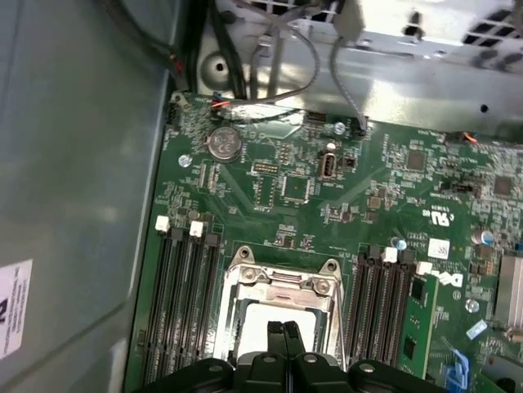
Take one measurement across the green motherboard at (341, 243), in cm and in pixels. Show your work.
True size ≈ 23.7 cm
Edge pixels: (146, 242), (517, 244)
Size in pixels = √((517 - 146)² + (244 - 242)²) = 371 px
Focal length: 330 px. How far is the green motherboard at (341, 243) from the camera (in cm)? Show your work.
Depth = focal length · true size / size in pixels = 330 · 23.7 / 371 = 21.1 cm
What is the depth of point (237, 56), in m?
0.222
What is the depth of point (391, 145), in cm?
20.7
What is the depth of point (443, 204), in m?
0.206
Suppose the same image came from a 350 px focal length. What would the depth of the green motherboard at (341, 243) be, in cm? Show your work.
Depth = focal length · true size / size in pixels = 350 · 23.7 / 371 = 22.4 cm
